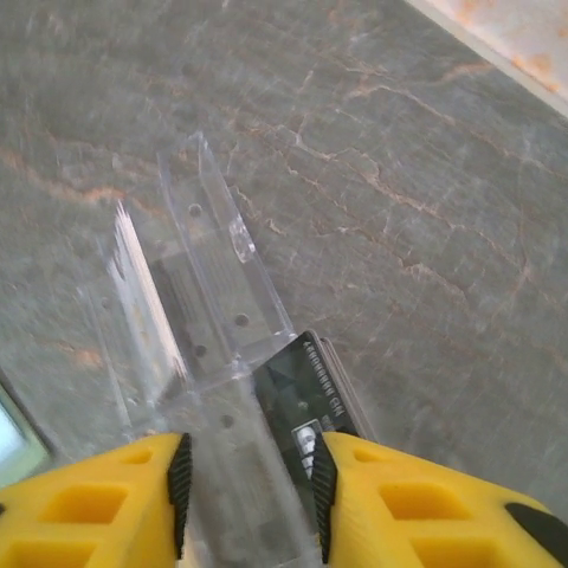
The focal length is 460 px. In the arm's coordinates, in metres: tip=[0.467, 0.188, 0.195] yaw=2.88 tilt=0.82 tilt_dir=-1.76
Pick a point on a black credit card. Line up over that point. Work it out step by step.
Black credit card: at (297, 385)
Going straight down, the gripper lands at: (271, 456)
Gap right in the picture ≈ 0.010 m
Gap up in the picture ≈ 0.023 m
Picture right, in the arm's axes = (cos(yaw), sin(yaw)) = (cos(2.88), sin(2.88)) = (-0.966, 0.259)
Picture up, in the arm's axes = (-sin(yaw), cos(yaw)) = (-0.259, -0.966)
Move = gap right × picture right + gap up × picture up = 0.010 × (-0.966, 0.259) + 0.023 × (-0.259, -0.966) = (-0.016, -0.020) m
Target = tip + move = (0.467, 0.188) + (-0.016, -0.020) = (0.451, 0.168) m
Distance to move = √((-0.016)² + (-0.020)²) = 0.026 m
Already lined up (within 0.02 m)? 0.026 ≥ 0.02, so no
